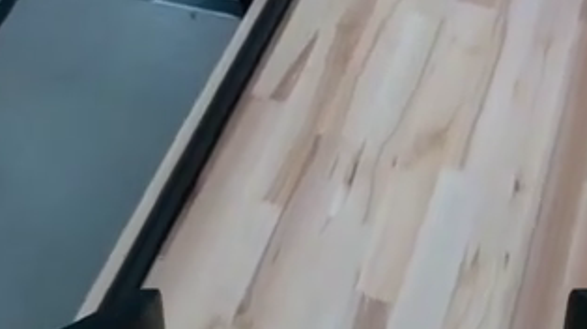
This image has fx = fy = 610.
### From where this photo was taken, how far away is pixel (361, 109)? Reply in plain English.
Maybe 65.3 cm.

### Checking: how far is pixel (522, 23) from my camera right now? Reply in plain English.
Its depth is about 69.0 cm.

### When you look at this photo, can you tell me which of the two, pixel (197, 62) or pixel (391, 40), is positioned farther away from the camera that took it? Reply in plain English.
Pixel (197, 62), I'd say.

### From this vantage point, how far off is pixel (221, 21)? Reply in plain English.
Pixel (221, 21) sits about 192.7 cm away.

